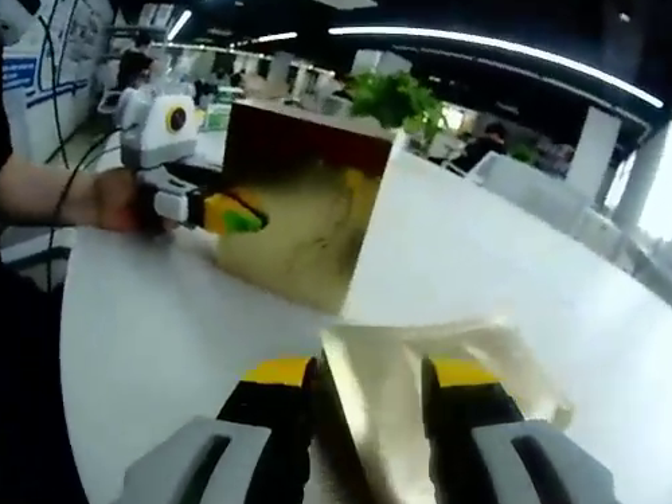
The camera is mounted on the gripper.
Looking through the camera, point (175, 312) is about 201 mm away.
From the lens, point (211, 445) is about 55 mm away.
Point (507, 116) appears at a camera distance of 3800 mm.
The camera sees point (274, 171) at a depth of 198 mm.
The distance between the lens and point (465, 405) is 73 mm.
